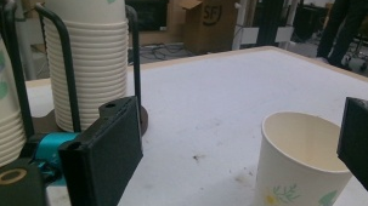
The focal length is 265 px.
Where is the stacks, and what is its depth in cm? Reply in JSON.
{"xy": [89, 49], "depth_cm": 22.7}
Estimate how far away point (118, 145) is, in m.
0.082
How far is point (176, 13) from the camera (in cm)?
285.4
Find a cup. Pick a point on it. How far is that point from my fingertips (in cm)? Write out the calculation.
Where the fingertips would meet: at (238, 126), depth ≈ 11.4 cm
Cup: at (299, 183), depth ≈ 16.3 cm
Ahead = object depth − fingertip depth = 16.3 − 11.4 = 4.9 cm
Right of the fingertips ≈ 4.2 cm
Down from the fingertips ≈ 3.9 cm
Total distance = √(ahead² + right² + down²) = √(4.9² + 4.2² + 3.9²) = 7.5 cm
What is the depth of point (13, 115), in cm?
21.1
